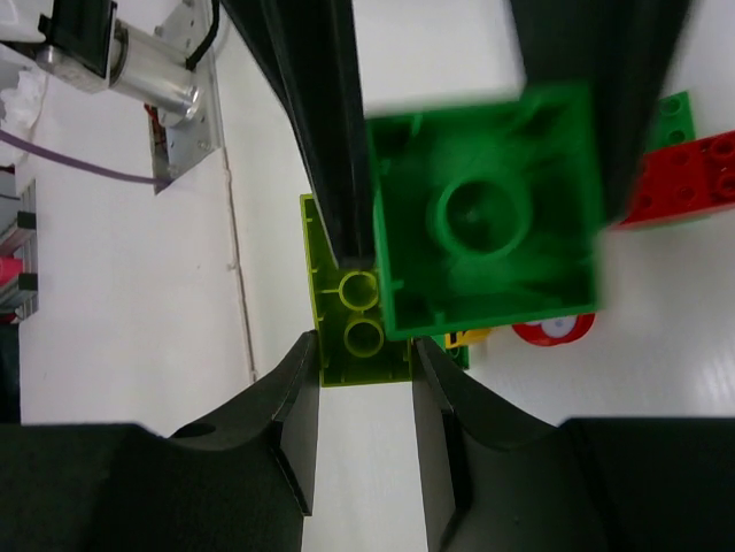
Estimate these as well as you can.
1. is pixel <463, 212> behind pixel <182, 497> depth-wise
Return a boolean.
true
2. Estimate how far from the lens pixel <131, 520> is. Tell me briefly.
Approximately 3.7 centimeters.
3. At what distance from the camera does pixel <489, 289> appear? Tell me briefly.
Approximately 7.1 centimeters.
4. pixel <408, 370> further than 40 centimeters from cam
Return a boolean.
false
5. What's the as-the-crow-flies distance from pixel <182, 497> to pixel <489, 289>? Tell me briefly.
Around 5.0 centimeters, point to point.
6. Using depth, how far is pixel <131, 520> from pixel <254, 313>? Tell me briefly.
Best guess: 38.9 centimeters.
7. I want to know how far pixel <254, 313> is from the camera. Tell me briefly.
Somewhere near 41.5 centimeters.
8. Pixel <22, 184>: less than 40 centimeters from camera? Return a boolean.
false
